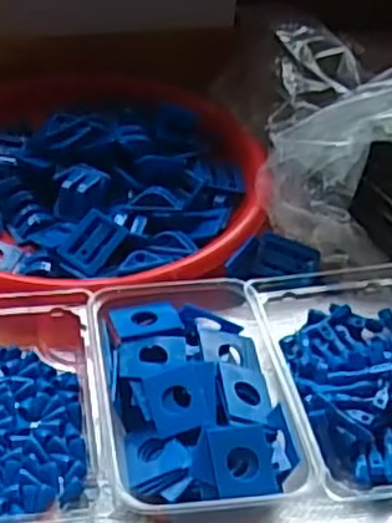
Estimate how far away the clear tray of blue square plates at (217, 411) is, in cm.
46.2
